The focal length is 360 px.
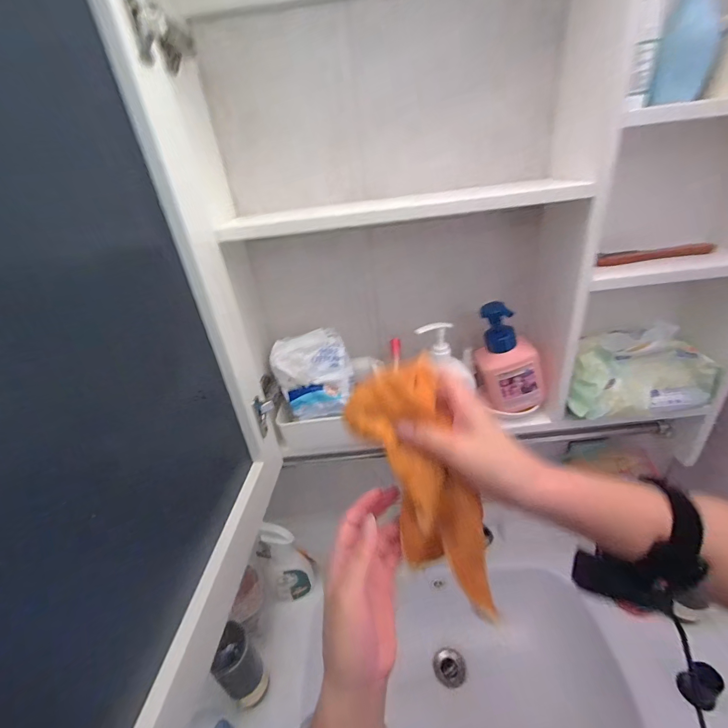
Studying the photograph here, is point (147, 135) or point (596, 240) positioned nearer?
point (147, 135)

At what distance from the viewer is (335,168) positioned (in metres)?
0.499

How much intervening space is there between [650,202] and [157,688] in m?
0.846

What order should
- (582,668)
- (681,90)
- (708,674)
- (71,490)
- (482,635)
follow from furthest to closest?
(482,635), (582,668), (708,674), (681,90), (71,490)

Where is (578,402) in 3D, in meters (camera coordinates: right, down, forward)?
(0.315, 0.056, 0.525)

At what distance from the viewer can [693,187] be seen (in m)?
0.501

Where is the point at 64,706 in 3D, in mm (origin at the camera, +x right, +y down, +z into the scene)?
(-203, 233, 242)

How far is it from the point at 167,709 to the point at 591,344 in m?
0.638

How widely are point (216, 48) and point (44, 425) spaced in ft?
1.469

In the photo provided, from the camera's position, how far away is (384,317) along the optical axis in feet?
1.919

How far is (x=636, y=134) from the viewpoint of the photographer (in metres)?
0.547

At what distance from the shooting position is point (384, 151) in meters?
0.495

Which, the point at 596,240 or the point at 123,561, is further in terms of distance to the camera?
the point at 596,240

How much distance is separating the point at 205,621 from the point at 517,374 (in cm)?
48.1

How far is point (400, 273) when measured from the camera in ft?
1.823

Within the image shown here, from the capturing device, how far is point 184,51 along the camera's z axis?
1.220ft

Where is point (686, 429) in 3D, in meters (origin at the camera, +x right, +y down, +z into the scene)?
(0.537, 0.110, 0.593)

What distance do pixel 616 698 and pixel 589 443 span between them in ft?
1.315

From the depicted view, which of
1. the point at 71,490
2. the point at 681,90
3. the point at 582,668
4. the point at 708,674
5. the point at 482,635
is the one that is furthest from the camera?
the point at 482,635

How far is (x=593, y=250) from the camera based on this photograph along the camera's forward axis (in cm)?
42.3

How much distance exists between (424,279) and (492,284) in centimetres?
10.4

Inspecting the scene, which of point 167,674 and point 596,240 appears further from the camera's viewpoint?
point 596,240

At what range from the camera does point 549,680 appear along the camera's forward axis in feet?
2.096
